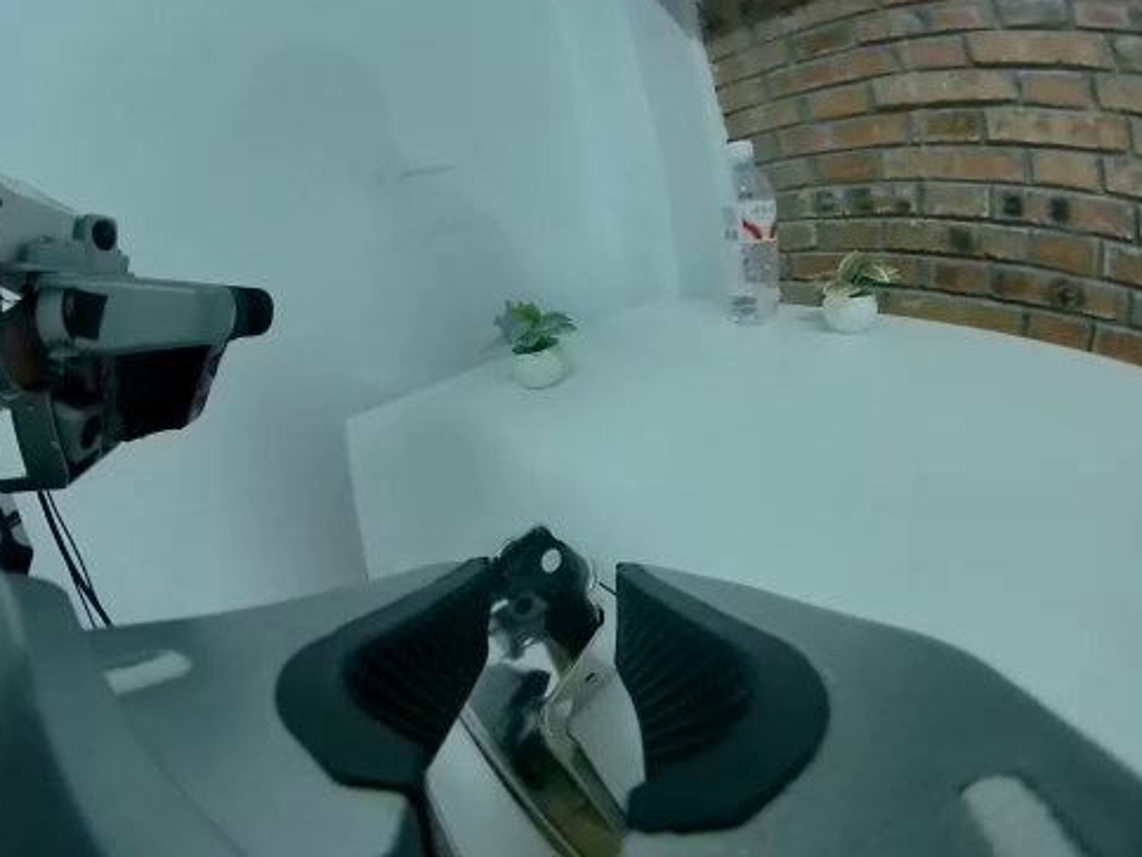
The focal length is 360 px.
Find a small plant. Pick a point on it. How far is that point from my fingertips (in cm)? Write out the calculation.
Where the fingertips would meet: at (524, 562), depth ≈ 10.7 cm
Small plant: at (532, 329), depth ≈ 35.4 cm
Forward = object depth - fingertip depth = 35.4 - 10.7 = 24.7 cm
Right of the fingertips ≈ -0.8 cm
Down from the fingertips ≈ -11.9 cm
Straight-line distance = √(forward² + right² + down²) = √(24.7² + (-0.8)² + (-11.9)²) = 27.4 cm
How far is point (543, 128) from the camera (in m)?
0.563
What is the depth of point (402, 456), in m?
0.315
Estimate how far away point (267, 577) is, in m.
0.477
